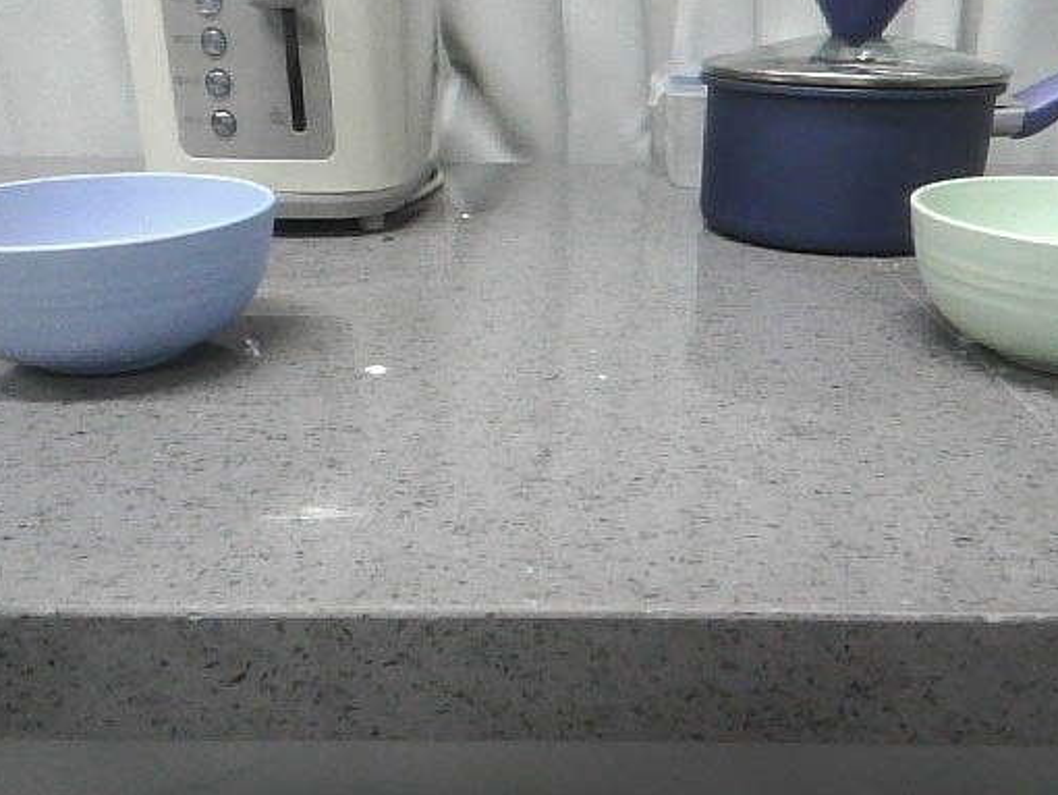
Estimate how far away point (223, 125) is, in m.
0.554
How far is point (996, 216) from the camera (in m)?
0.451
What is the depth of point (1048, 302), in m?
0.347
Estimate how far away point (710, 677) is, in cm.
25.0
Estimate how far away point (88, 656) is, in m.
0.249
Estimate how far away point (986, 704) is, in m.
0.253
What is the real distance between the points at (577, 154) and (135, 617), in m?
0.656
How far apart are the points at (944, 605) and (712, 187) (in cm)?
38.0
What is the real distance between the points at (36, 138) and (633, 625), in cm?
79.7
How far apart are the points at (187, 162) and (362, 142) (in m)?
0.097
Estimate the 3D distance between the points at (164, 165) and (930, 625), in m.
0.495
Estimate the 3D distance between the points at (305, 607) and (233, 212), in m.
0.253
